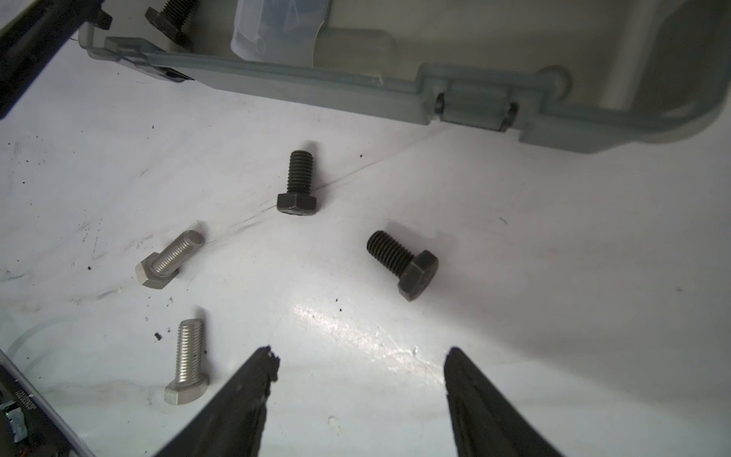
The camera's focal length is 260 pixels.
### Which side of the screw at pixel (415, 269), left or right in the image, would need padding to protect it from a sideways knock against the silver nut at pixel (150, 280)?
Left

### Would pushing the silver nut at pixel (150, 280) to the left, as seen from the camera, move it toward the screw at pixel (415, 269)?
No

